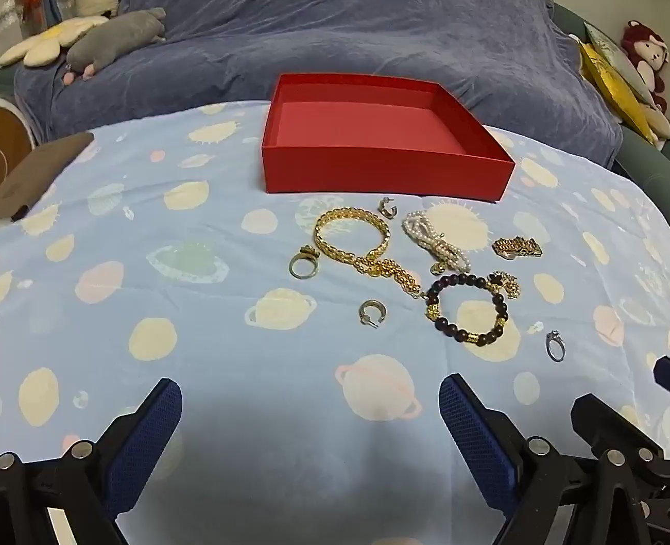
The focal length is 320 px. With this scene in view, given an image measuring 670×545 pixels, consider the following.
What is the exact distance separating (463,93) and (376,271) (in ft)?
2.67

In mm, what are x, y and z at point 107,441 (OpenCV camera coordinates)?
(-61, 45, 61)

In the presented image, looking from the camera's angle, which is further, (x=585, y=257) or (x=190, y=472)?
(x=585, y=257)

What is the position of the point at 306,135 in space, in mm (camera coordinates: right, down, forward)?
(-32, -164, 357)

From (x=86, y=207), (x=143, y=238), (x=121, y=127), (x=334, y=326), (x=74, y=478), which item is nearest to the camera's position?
(x=74, y=478)

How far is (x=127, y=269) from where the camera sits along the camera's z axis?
21.4 cm

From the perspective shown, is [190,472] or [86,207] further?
[86,207]

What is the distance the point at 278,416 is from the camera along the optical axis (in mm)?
159

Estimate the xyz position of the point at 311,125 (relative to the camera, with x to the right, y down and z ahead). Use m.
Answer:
(-0.028, -0.187, 0.376)

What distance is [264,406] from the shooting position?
0.532 ft

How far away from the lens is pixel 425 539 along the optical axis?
118 mm

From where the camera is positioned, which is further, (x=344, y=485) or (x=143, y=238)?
(x=143, y=238)

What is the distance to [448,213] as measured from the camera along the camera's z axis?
0.925 feet

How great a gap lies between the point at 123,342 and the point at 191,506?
116 mm

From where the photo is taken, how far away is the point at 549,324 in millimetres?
211

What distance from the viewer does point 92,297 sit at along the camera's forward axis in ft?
0.64

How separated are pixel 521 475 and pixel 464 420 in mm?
33

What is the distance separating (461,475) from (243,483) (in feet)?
0.39

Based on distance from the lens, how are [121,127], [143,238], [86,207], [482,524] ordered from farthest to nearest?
[121,127] → [86,207] → [143,238] → [482,524]

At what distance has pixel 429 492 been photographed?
13.6 cm

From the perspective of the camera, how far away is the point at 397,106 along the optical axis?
439 millimetres

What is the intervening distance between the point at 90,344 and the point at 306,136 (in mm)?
313

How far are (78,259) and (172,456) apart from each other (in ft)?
0.65
